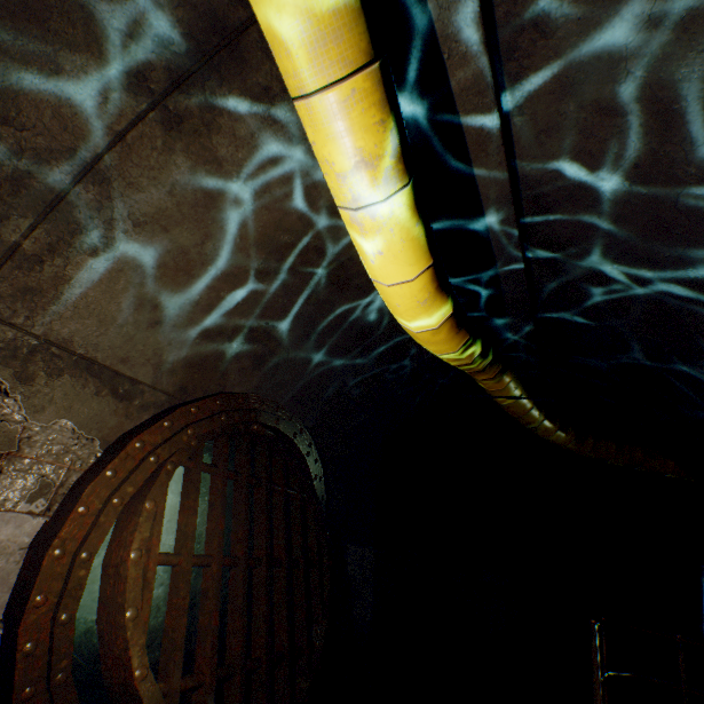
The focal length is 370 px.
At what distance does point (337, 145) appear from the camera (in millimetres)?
1586

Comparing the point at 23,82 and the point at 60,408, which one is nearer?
the point at 23,82

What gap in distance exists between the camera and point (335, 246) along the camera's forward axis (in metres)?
3.12

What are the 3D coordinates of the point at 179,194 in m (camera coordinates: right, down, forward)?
(-1.15, -1.05, 2.45)

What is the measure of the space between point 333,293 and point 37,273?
2173 mm

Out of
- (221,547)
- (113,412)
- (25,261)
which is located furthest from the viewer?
(221,547)

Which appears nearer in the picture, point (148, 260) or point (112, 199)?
point (112, 199)

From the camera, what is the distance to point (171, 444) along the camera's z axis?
286 centimetres

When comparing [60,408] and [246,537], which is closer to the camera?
[60,408]

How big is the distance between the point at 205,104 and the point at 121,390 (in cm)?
204

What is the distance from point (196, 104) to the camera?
2144 millimetres

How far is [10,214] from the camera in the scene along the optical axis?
6.75 ft

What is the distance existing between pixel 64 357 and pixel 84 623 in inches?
156

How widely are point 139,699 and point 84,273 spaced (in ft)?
8.46

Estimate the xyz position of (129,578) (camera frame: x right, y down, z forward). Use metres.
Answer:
(-1.36, 1.39, 2.22)

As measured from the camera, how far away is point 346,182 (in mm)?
1695

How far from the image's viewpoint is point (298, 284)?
331 centimetres

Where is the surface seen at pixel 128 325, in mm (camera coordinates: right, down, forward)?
(-1642, -191, 2686)

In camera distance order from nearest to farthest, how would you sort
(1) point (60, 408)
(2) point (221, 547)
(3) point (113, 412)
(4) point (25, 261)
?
(4) point (25, 261) < (1) point (60, 408) < (3) point (113, 412) < (2) point (221, 547)

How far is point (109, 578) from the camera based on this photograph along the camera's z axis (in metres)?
2.28

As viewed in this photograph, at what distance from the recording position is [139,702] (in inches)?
81.0

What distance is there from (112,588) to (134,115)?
2.83 meters

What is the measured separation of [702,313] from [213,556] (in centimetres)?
393
